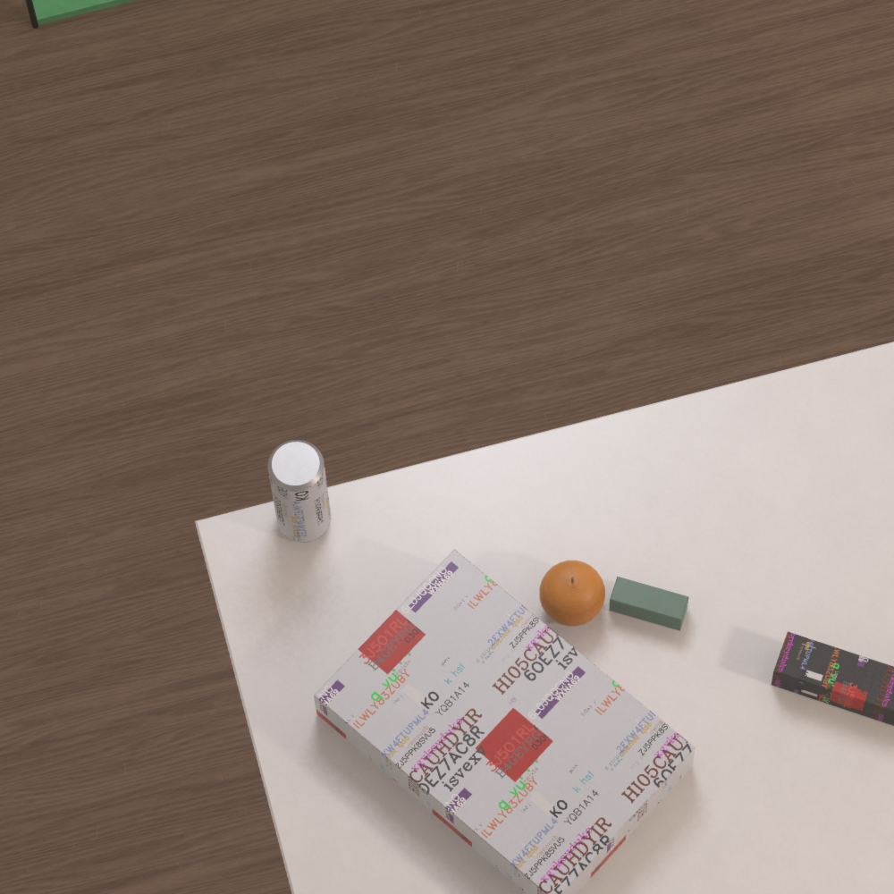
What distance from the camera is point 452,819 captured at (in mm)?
3148

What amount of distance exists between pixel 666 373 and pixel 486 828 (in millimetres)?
1303

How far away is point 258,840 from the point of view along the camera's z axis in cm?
408.6

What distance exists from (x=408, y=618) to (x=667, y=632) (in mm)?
253

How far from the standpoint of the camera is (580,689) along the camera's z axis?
3.179 meters

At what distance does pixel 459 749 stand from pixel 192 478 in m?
1.196

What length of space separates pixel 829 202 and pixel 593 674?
139.3 centimetres

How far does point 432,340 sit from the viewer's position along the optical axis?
4352 millimetres

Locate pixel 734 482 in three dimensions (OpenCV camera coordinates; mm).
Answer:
(281, 35, 3321)

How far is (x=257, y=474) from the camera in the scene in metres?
4.281

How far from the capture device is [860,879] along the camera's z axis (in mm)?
3155

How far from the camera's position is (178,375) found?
4.340 meters

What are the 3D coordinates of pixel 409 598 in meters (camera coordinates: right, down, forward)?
(-0.035, 0.144, 3.220)

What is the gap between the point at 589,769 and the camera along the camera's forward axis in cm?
314.7
